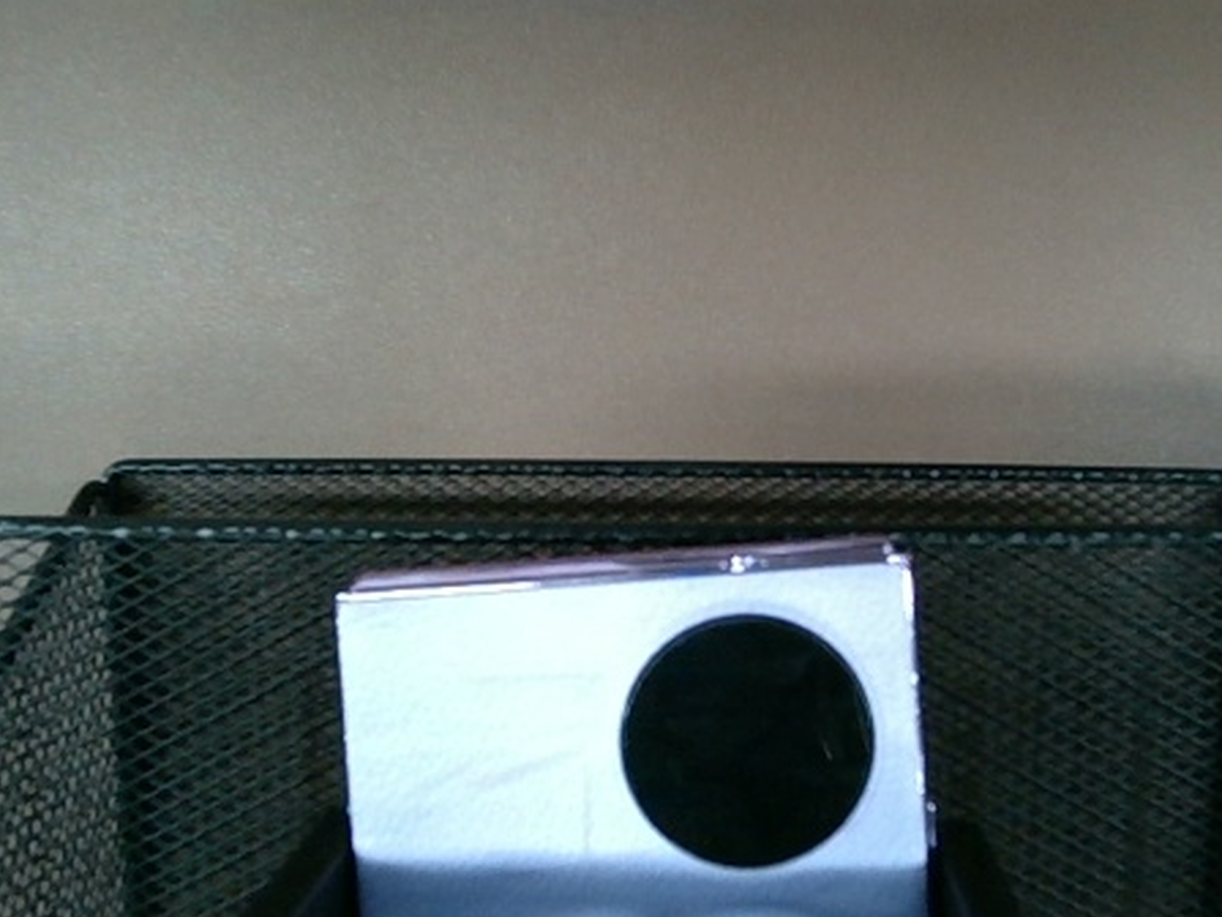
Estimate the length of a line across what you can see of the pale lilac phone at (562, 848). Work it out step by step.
Real size ~ 7.5 cm
Edges: (358, 862), (929, 825)
Apparent size = sqrt((929 - 358)**2 + (862 - 825)**2) = 572 px
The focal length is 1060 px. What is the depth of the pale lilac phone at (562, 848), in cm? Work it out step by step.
Depth = focal length * real size / apparent size = 1060 * 7.5 / 572 = 13.9 cm
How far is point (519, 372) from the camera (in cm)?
21.9
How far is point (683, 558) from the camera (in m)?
0.141
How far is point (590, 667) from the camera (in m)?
0.138
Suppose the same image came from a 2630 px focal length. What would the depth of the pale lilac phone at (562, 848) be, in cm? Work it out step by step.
Depth = focal length * real size / apparent size = 2630 * 7.5 / 572 = 34.5 cm
